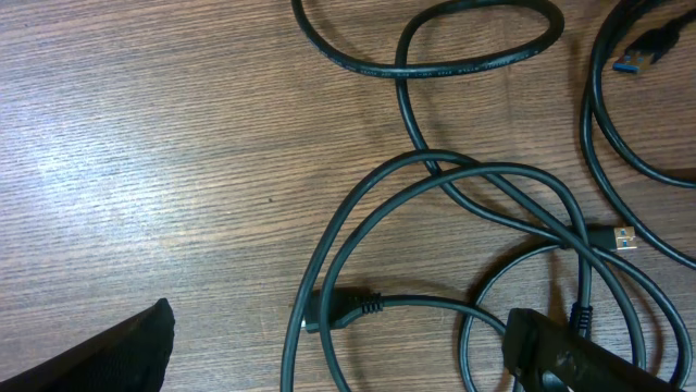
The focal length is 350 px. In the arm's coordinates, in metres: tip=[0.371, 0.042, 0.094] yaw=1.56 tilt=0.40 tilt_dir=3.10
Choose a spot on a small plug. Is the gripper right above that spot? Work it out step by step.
Small plug: at (353, 303)
Spot straight below the gripper: (342, 259)
Gap right in the image ≈ 0.006 m
Gap up in the image ≈ -0.028 m
Image right, in the arm's axes = (cos(yaw), sin(yaw)) = (cos(1.56), sin(1.56)) = (0.011, 1.000)
Image up, in the arm's axes = (-sin(yaw), cos(yaw)) = (-1.000, 0.011)
Move = gap right × image right + gap up × image up = 0.006 × (0.011, 1.000) + (-0.028) × (-1.000, 0.011) = (0.028, 0.006) m
Target = tip + move = (0.371, 0.042) + (0.028, 0.006) = (0.399, 0.048) m
Distance to move = √(0.028² + 0.006²) = 0.029 m
Lined up (within 0.02 m)? 0.029 ≥ 0.02, so no
